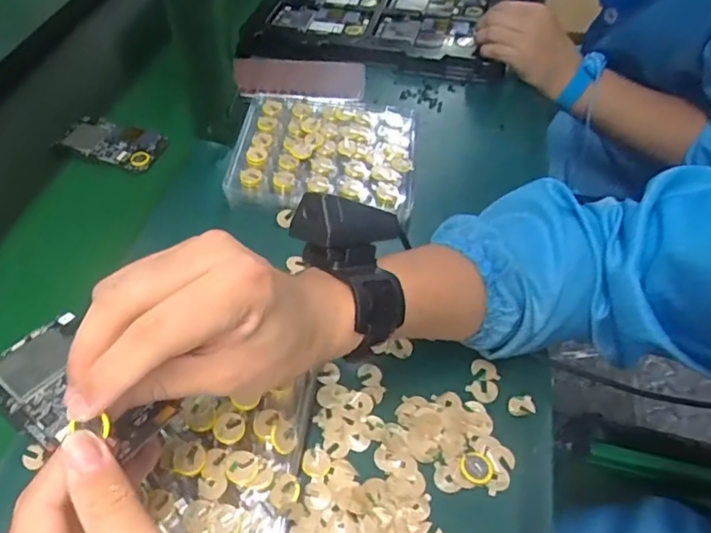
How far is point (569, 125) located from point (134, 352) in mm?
610

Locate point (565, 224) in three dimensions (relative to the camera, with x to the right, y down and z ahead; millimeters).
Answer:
(141, -28, 404)

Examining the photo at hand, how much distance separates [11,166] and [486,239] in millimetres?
903

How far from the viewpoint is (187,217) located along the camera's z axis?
1.840 feet

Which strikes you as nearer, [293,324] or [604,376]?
[293,324]

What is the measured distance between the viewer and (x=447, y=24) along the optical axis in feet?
2.39

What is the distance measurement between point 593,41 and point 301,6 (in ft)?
1.29

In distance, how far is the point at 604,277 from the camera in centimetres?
39.3

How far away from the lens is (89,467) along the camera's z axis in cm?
20.7

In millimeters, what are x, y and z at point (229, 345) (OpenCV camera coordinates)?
(-59, 37, 246)

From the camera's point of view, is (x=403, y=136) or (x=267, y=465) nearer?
(x=267, y=465)

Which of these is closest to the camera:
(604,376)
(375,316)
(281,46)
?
(375,316)

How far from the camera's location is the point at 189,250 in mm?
236

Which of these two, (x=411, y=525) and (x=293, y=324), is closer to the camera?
(x=293, y=324)

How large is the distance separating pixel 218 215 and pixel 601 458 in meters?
0.43

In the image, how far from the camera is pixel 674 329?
371 millimetres

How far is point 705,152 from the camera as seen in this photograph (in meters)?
0.59

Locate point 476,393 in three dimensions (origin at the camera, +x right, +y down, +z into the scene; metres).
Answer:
(0.084, 0.092, 0.408)

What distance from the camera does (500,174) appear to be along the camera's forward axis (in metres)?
0.69

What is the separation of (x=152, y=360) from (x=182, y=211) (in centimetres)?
37.0

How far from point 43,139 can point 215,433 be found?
814mm

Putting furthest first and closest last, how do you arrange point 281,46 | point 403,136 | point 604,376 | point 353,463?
point 281,46 > point 403,136 > point 604,376 > point 353,463

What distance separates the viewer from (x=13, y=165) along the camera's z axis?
907 millimetres
